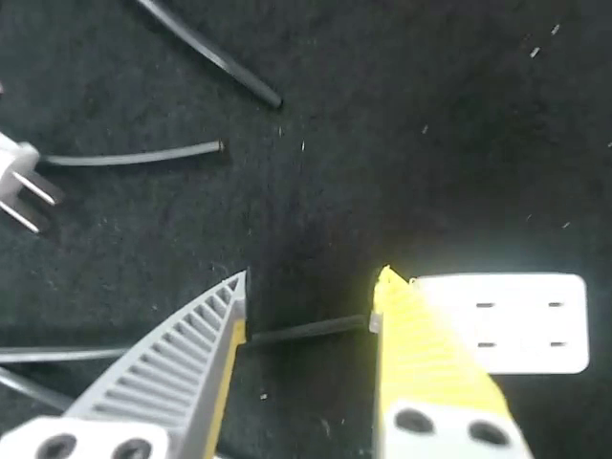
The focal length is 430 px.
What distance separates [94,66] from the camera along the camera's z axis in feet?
0.496

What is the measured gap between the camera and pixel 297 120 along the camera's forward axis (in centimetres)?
15.4

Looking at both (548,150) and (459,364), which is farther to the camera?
(548,150)

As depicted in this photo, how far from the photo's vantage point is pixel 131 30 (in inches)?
6.06

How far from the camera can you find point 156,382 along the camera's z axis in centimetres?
8.4

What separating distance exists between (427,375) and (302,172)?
0.084 meters

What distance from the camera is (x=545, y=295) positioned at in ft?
0.441

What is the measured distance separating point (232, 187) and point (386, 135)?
5.8cm

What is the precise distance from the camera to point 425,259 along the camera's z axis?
0.152m

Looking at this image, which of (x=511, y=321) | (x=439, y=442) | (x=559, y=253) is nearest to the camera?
(x=439, y=442)

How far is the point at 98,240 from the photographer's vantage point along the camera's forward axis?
0.145m

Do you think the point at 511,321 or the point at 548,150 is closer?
the point at 511,321

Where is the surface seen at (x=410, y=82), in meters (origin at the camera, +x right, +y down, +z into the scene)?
(0.042, -0.051, 0.159)

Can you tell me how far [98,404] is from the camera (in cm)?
7.8

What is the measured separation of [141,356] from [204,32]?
11.6 cm

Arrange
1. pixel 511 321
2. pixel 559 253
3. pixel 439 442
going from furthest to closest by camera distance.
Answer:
pixel 559 253, pixel 511 321, pixel 439 442

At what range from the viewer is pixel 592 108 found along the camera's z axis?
16.3cm

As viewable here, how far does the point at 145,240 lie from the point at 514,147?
134 millimetres

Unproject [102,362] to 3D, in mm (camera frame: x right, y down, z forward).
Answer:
(-62, 45, 141)

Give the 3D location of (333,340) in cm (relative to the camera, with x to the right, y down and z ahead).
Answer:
(1.3, 4.0, 14.7)

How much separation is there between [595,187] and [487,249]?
4.8 centimetres

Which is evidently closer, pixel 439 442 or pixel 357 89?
pixel 439 442

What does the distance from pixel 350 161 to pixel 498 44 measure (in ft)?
0.238
